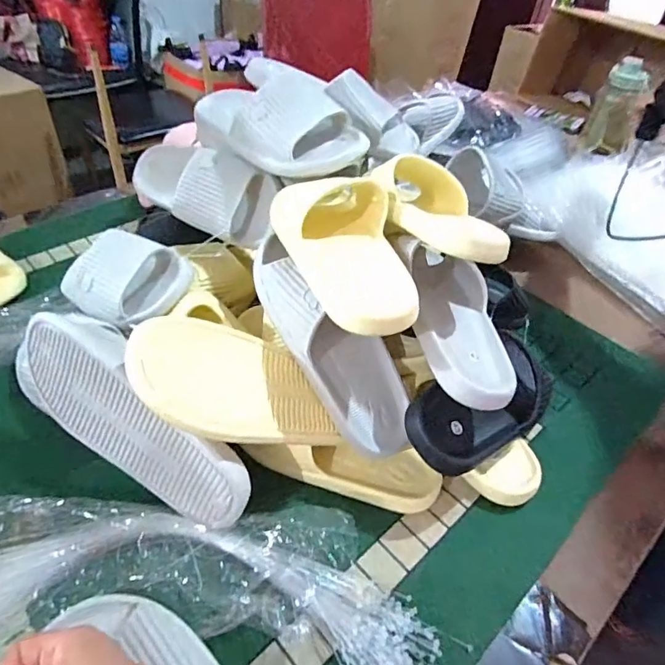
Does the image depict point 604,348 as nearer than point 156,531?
No

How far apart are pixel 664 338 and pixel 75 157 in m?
2.256

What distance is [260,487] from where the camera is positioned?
478mm

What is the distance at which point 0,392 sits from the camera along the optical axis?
1.806ft

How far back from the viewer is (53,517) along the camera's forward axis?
440mm

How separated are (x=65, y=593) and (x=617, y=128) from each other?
1.303 m

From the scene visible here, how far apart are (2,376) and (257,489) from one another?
34.5 cm

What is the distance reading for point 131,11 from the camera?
2084mm

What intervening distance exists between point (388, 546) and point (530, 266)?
597mm

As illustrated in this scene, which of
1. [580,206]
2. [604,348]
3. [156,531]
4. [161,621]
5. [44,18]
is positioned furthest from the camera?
[44,18]

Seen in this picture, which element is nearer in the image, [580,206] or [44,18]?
[580,206]

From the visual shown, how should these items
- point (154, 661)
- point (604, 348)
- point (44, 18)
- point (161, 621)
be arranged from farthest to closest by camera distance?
point (44, 18), point (604, 348), point (161, 621), point (154, 661)

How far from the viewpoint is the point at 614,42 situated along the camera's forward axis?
1479 mm

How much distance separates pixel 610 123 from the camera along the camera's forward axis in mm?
1101

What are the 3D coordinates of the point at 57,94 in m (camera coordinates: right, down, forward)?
(-1.121, -0.971, 1.956)

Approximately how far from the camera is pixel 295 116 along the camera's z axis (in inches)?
22.31

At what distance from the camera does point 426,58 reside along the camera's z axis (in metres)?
2.492

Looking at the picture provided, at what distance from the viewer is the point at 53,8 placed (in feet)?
6.577

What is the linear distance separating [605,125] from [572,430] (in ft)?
2.892

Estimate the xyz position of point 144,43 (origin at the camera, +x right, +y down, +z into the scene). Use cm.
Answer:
(-86.2, -132.4, 219.6)

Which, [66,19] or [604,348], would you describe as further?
[66,19]

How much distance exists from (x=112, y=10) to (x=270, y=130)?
2101 mm

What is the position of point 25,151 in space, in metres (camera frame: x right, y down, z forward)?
(-1.137, -0.669, 1.776)
